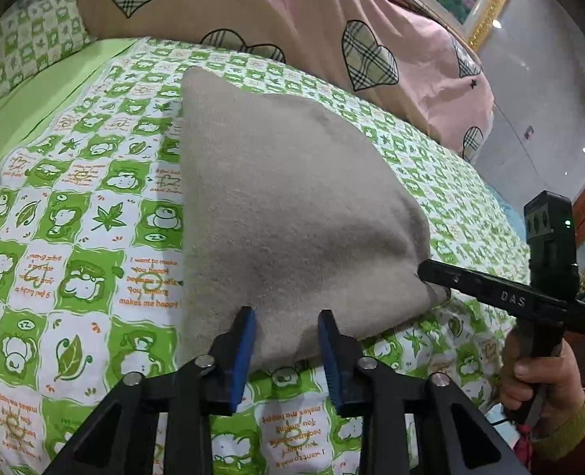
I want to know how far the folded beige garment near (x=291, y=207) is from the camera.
5.2 inches

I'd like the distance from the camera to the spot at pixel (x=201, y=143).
5.4 inches

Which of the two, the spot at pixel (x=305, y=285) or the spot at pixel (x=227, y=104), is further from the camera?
The spot at pixel (x=227, y=104)

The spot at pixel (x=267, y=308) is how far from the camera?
4.5 inches

